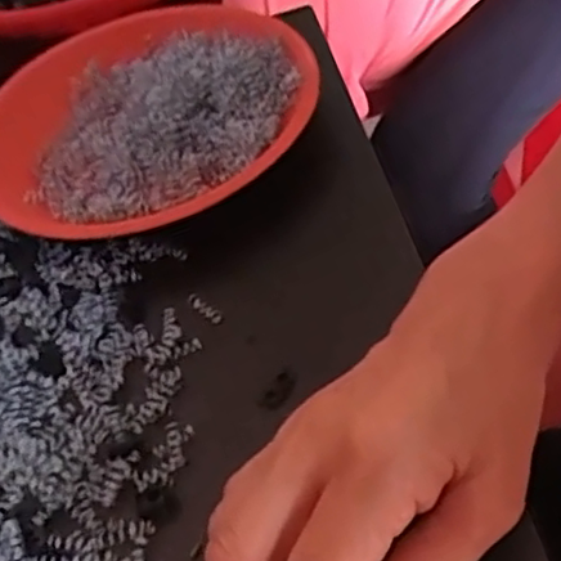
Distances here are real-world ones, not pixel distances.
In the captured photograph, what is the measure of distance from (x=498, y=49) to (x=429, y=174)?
0.466 ft

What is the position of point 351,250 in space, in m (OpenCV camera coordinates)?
(0.042, -0.017, 0.480)

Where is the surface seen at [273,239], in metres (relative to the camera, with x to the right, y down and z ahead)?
(-0.003, -0.021, 0.446)

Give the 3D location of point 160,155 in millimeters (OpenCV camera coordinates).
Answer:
(-64, -67, 463)

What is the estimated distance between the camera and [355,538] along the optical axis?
0.219 metres

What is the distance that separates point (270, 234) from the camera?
1.456ft

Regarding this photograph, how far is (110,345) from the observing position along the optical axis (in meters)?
0.390

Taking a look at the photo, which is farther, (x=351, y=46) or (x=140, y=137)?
(x=351, y=46)

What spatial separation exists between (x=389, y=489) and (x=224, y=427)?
0.453 ft

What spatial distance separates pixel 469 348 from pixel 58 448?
0.192 meters

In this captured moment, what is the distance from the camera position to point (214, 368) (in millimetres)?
373

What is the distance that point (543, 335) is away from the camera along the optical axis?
10.62 inches

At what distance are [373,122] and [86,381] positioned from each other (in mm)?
637

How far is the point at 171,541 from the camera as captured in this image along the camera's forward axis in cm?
31.8

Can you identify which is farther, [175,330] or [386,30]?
[386,30]

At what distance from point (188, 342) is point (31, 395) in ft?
0.246

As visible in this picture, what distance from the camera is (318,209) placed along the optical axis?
456 mm

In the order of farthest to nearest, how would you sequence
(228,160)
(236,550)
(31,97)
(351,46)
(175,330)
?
(351,46)
(31,97)
(228,160)
(175,330)
(236,550)

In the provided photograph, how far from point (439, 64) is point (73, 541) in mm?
702

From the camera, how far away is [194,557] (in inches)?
12.22

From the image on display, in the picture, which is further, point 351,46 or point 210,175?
point 351,46

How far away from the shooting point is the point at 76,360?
1.272 ft

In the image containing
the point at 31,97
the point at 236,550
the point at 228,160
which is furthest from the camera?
the point at 31,97
